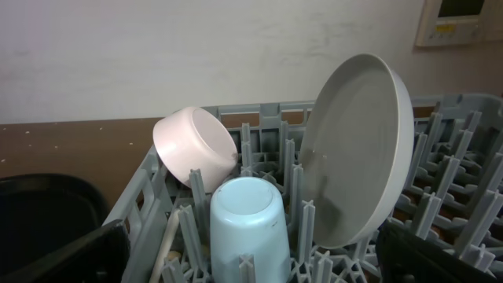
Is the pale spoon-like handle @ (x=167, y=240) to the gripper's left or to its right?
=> left
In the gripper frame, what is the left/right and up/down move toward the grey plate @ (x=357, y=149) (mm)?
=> 104 millimeters to the right, 39 millimeters down
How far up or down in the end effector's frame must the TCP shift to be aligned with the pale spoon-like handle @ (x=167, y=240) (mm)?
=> 150 millimeters down
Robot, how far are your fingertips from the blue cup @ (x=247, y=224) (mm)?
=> about 94 millimeters
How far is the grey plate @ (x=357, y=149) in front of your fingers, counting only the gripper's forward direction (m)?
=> about 0.150 meters
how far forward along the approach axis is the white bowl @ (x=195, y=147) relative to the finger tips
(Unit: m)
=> about 0.194 meters
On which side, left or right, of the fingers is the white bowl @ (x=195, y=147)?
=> left
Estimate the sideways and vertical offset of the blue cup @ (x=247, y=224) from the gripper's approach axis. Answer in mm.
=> 1 millimeter to the left, 61 millimeters down
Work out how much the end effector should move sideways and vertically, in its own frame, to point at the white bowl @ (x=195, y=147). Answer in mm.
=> 64 millimeters to the left, 58 millimeters down
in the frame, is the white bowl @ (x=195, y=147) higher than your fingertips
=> yes
